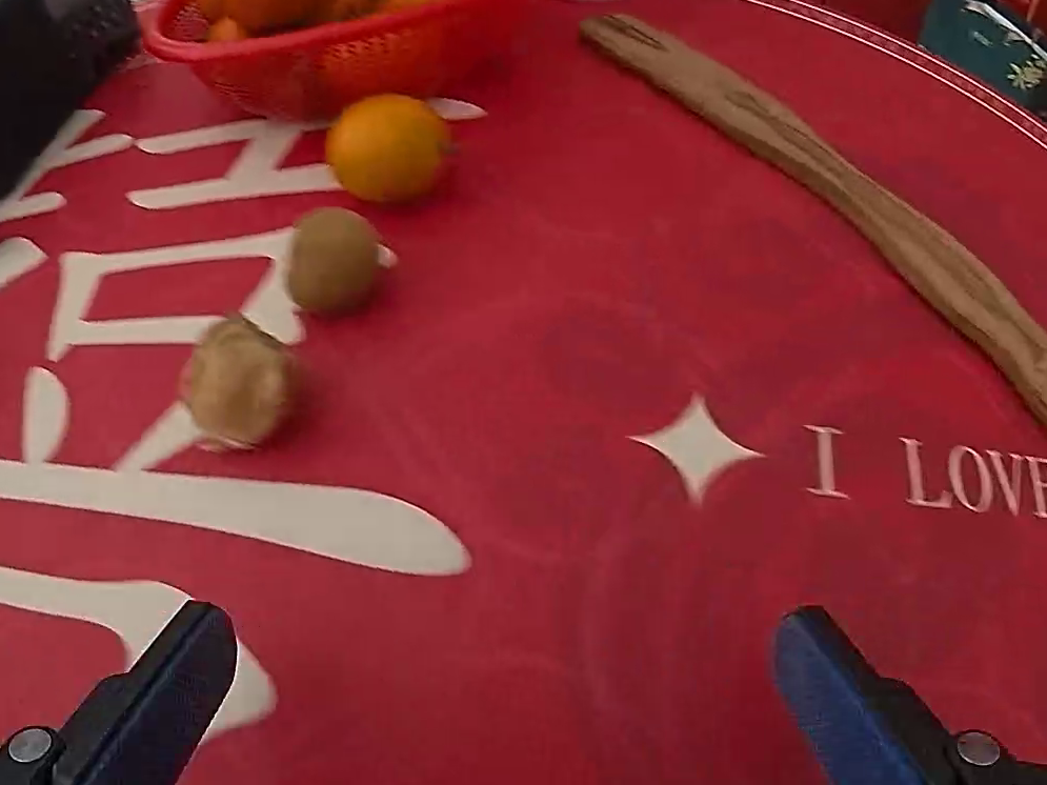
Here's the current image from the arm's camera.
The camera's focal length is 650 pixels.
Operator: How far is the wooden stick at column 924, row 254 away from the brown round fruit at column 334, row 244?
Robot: It's about 16.9cm.
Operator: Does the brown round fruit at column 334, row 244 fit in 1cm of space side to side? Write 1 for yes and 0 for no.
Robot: 0
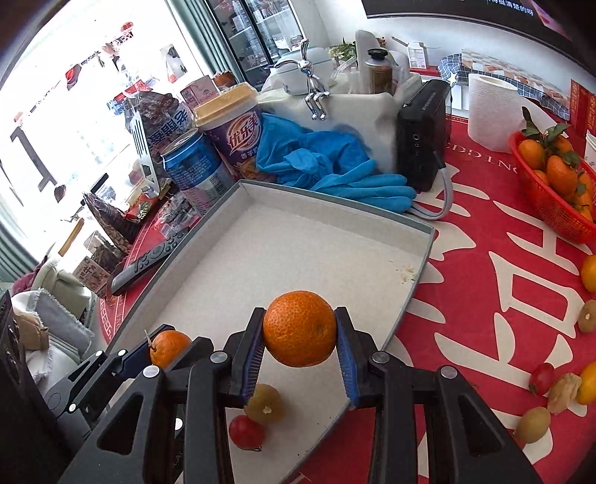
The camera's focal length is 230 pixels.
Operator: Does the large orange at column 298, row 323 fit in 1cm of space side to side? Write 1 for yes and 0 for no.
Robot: 0
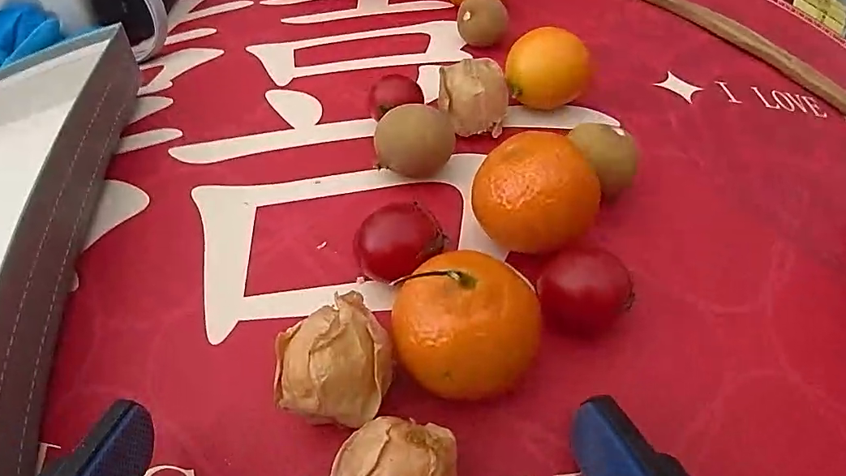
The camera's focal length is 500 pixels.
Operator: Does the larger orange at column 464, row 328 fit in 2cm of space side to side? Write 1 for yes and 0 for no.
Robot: 0
